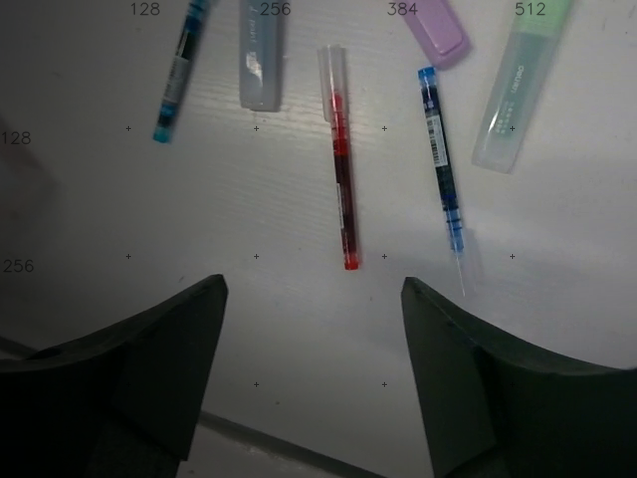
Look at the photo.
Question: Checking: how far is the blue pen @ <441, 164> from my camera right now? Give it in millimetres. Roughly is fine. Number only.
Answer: 234

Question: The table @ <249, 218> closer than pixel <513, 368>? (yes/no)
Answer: no

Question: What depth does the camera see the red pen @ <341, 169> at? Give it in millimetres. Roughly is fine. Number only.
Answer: 248

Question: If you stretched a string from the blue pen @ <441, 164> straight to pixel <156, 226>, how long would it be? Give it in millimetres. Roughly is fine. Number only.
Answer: 209

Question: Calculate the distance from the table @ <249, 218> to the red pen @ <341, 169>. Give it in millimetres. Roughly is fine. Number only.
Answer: 76

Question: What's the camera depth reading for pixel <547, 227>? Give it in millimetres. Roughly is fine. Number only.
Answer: 233

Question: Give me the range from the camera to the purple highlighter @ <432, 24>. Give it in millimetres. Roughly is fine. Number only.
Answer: 215

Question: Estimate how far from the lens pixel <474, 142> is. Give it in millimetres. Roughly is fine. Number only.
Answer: 233

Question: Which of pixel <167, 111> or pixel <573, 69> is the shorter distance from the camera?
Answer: pixel <573, 69>

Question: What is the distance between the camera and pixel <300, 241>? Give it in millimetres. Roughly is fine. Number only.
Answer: 270

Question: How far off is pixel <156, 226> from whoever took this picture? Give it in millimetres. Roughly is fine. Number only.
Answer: 293

